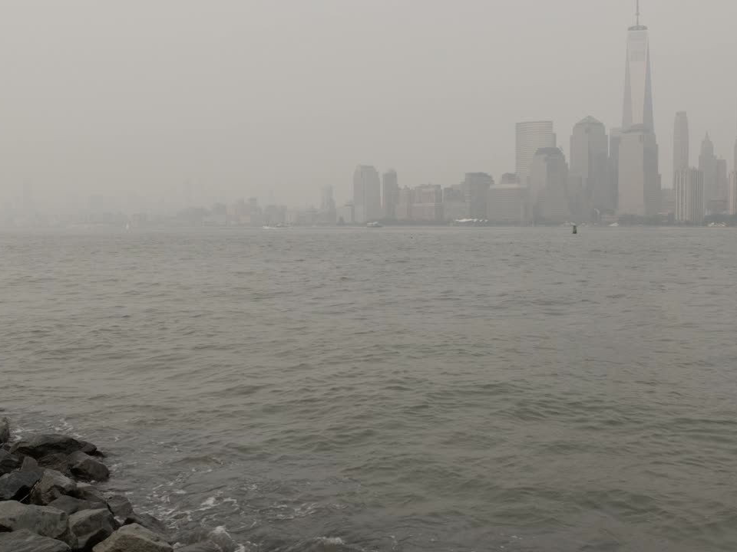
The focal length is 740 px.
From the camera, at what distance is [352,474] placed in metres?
12.4

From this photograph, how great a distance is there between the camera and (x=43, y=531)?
29.0 feet

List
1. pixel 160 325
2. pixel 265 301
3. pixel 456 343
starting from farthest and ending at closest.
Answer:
pixel 265 301 > pixel 160 325 > pixel 456 343

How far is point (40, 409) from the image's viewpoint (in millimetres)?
16705

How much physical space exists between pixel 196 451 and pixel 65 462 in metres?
2.28

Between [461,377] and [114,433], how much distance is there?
29.1ft

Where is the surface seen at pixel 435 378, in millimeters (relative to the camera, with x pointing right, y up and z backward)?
(1780, -2716, -19464)

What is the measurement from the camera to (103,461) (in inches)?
508

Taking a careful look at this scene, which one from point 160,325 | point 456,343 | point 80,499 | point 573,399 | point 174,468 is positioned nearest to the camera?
point 80,499

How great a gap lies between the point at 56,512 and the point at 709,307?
33.5 metres

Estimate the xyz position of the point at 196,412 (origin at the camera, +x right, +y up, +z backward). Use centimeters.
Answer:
(-377, -300, -1631)

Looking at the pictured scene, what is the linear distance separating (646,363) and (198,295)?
28536 mm

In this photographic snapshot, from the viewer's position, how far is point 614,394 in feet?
56.8

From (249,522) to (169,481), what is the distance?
7.51ft

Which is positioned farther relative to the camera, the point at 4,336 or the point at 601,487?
the point at 4,336

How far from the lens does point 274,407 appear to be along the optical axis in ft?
54.6

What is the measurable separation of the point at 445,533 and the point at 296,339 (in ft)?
55.0

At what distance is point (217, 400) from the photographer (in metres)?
17.4

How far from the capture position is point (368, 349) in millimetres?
23912

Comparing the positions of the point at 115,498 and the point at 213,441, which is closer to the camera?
the point at 115,498

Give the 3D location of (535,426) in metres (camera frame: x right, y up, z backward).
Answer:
(3.40, -3.07, -14.90)

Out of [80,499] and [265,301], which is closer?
[80,499]

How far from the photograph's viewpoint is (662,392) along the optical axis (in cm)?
1736
